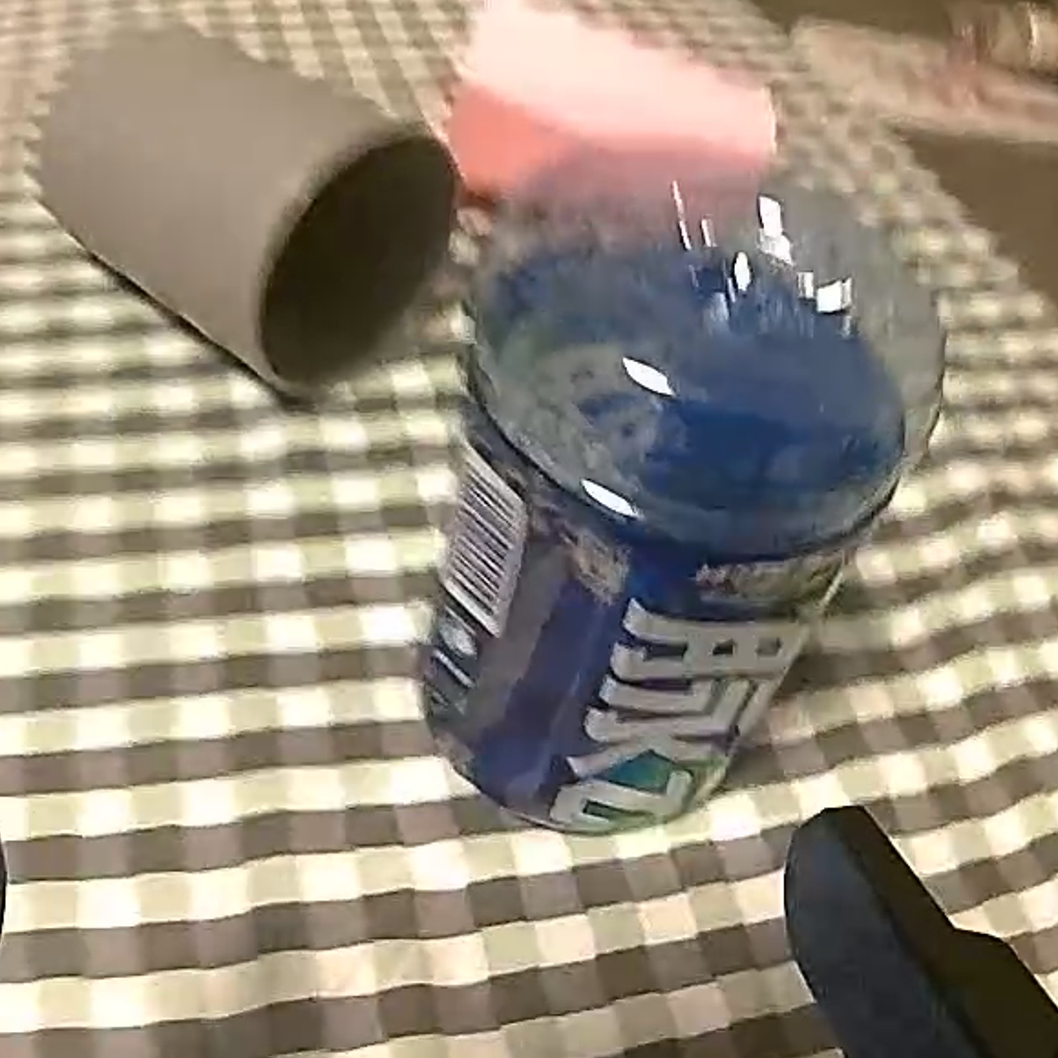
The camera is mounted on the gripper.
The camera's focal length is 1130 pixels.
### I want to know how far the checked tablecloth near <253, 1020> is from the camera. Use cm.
Measured from the camera, the checked tablecloth near <253, 1020> is 17.8 cm away.

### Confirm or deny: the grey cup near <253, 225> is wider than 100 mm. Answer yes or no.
no

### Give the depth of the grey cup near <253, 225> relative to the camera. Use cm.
The distance from the camera to the grey cup near <253, 225> is 24.0 cm.

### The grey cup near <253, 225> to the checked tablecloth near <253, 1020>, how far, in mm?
The segment joining the grey cup near <253, 225> and the checked tablecloth near <253, 1020> has a length of 162 mm.

